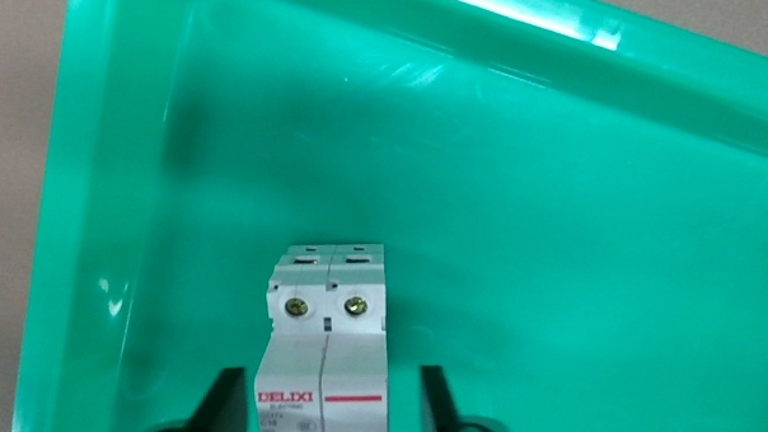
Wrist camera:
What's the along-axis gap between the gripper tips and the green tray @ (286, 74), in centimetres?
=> 1.9 centimetres
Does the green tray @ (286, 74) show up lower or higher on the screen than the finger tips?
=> higher
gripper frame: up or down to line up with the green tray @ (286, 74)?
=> up
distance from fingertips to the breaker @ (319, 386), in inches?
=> 1.3 inches
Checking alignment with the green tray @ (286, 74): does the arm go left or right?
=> left
